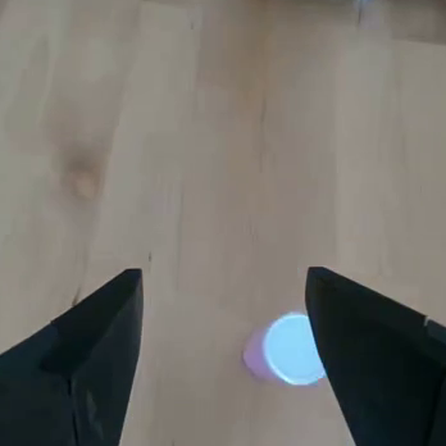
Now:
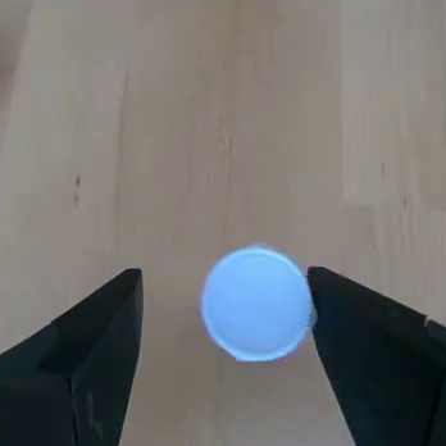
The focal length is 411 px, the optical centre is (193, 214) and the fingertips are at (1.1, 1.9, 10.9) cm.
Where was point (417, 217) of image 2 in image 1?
[390, 290]
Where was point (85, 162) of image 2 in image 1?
[155, 241]
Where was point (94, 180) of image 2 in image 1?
[160, 254]
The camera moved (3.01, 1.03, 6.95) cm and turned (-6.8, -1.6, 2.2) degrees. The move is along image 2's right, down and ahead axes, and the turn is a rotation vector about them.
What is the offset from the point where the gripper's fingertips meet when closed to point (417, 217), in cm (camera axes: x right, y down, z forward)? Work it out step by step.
Match in image 1: (390, 290)
Lens distortion: small, but the point shifts too little to triangulate reliably
Depth by eye ≈ 16.8 cm
Right of the camera = (x - centre x) × depth / focal length = (417 - 193) × 16.8 / 411 = 9.2 cm
Down from the camera = (y - centre y) × depth / focal length = (217 - 214) × 16.8 / 411 = 0.1 cm
Offset = (right, down, depth) - fingertips = (9.2, 0.1, 16.8) - (1.1, 1.9, 10.9) = (8.1, -1.8, 5.9) cm
Between the fingers? no
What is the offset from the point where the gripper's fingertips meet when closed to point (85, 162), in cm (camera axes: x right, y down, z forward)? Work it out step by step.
Match in image 1: (155, 241)
Lens distortion: small
Without the rotation = (155, 241) rotated by (6.8, 1.6, -2.2) degrees = (167, 193)
Disparity in x = 167 - 85 = 82 px
Pixels from centre = 167 - 193 = -26 px
Depth = (focal length × move right - pixels from centre × move ahead) / disparity = (411 × 3.01 - (-26) × 6.95) / 82 = (1237.11 - (-180.7)) / 82 = 1417.81 / 82 = 17.3 cm
Right of the camera = (x - centre x) × depth / focal length = (85 - 193) × 17.3 / 411 = -4.5 cm
Down from the camera = (y - centre y) × depth / focal length = (162 - 214) × 17.3 / 411 = -2.2 cm
Offset = (right, down, depth) - fingertips = (-4.5, -2.2, 17.3) - (1.1, 1.9, 10.9) = (-5.6, -4.1, 6.4) cm
Between the fingers? no
